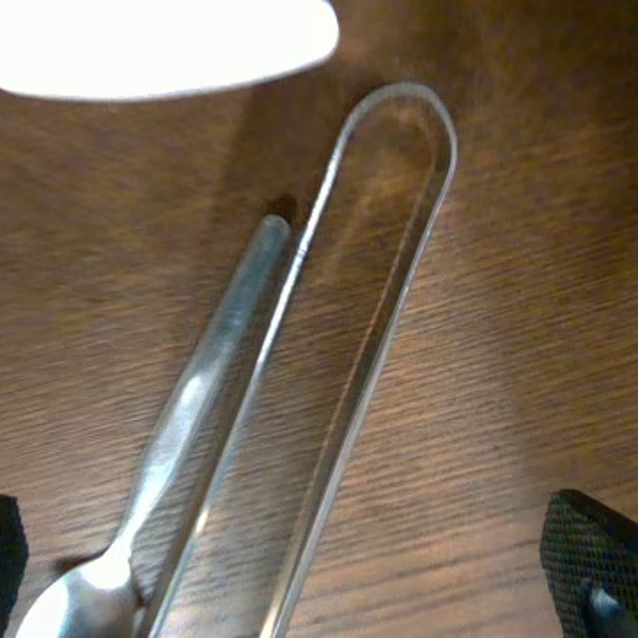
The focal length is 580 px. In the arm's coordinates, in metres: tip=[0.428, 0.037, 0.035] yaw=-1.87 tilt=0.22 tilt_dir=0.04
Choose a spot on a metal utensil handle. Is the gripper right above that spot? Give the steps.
Metal utensil handle: pixel (204, 373)
Going straight down, the gripper lands at: (298, 416)
Error right in the picture: about -0.023 m
Error up in the picture: about 0.011 m
Picture right, in the arm's axes = (cos(yaw), sin(yaw)) = (cos(-1.87), sin(-1.87)) = (-0.295, -0.956)
Picture up, in the arm's axes = (-sin(yaw), cos(yaw)) = (0.956, -0.295)
Move = error right * picture right + error up * picture up = -0.023 * (-0.295, -0.956) + 0.011 * (0.956, -0.295) = (0.017, 0.019) m
Target = tip + move = (0.428, 0.037) + (0.017, 0.019) = (0.445, 0.056) m
Length of the move = sqrt(0.017^2 + 0.019^2) = 0.025 m
Lined up (within 0.02 m)? 0.025 >= 0.02, so no
